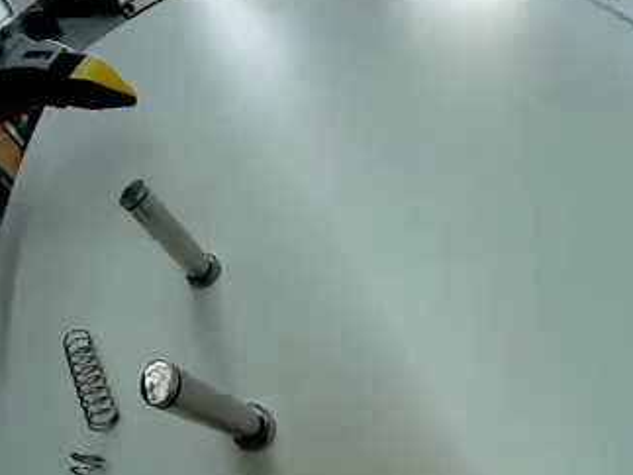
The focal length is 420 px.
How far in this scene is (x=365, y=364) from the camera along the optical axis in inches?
5.56

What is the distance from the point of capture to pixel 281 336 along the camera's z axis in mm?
158

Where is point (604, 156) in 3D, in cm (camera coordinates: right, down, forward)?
(13.8, -4.8, 16.9)

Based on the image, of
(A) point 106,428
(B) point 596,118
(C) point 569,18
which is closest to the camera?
(A) point 106,428

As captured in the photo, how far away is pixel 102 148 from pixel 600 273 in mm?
341

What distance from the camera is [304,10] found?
13.72 inches

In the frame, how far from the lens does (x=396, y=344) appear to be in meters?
0.142

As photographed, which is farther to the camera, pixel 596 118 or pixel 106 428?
pixel 596 118

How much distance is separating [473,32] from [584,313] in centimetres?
22.2

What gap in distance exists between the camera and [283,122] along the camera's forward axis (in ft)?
0.786

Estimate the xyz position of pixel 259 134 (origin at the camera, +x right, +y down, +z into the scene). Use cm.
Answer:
(-3.4, -6.1, 23.9)

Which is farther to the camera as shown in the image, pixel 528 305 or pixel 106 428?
pixel 106 428

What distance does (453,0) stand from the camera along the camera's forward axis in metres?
0.301

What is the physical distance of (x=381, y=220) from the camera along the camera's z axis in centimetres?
17.7

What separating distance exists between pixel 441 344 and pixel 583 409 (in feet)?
0.183

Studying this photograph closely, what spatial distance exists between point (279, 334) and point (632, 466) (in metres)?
0.139

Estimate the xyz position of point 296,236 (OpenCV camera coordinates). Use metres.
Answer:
(-0.009, -0.001, 0.184)

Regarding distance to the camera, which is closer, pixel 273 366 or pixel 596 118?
pixel 273 366

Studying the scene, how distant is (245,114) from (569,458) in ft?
0.821

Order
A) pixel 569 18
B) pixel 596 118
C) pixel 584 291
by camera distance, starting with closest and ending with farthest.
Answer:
pixel 584 291 < pixel 596 118 < pixel 569 18

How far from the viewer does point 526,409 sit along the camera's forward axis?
115 mm

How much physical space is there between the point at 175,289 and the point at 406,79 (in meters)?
0.175

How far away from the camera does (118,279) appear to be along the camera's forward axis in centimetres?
20.6
